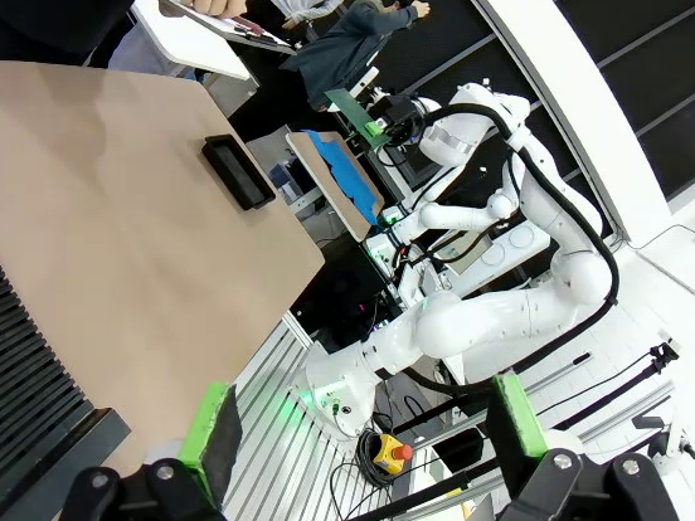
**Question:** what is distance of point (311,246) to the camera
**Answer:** 115.3 centimeters.

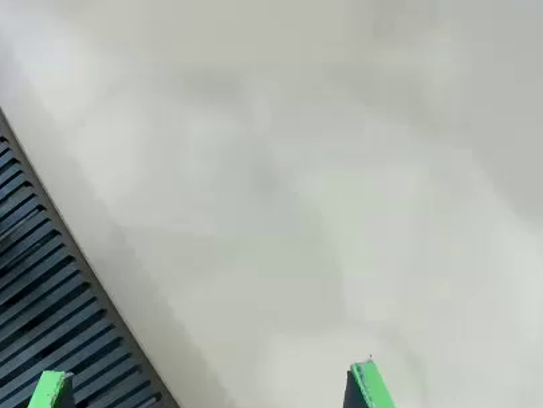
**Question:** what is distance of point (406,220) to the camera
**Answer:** 25.4 centimeters.

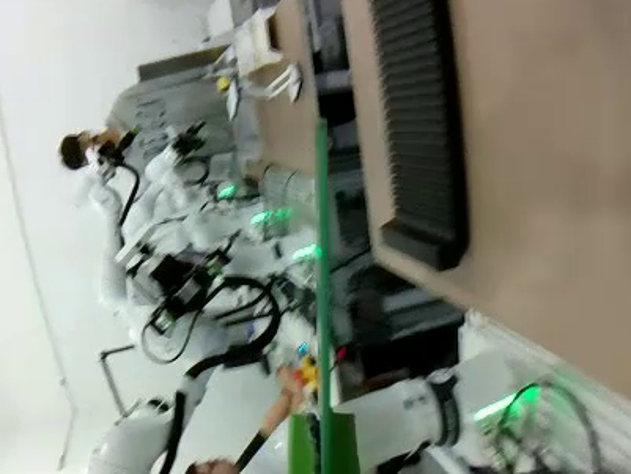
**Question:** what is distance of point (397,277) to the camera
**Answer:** 257.1 centimeters.

